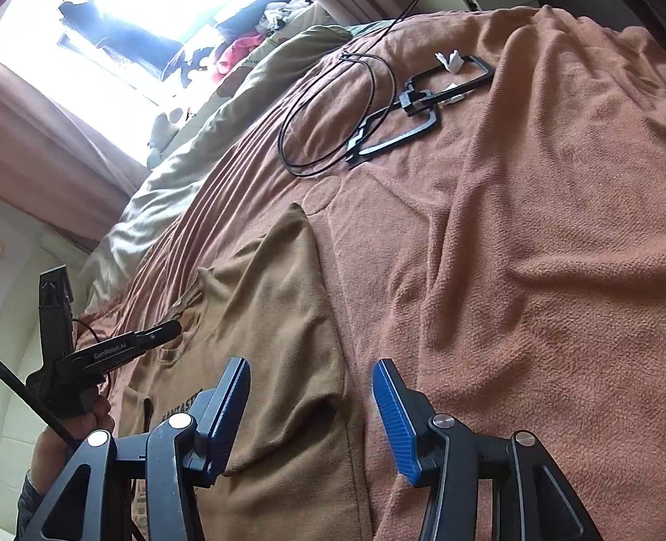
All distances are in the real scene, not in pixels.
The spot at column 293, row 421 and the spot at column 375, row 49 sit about 50.1 cm from each other.
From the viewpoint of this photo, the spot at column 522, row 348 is 11.5 cm away.
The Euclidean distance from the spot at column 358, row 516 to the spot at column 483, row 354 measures 9.9 cm.
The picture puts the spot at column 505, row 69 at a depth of 20.7 cm.
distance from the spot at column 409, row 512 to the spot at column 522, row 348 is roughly 9.0 cm
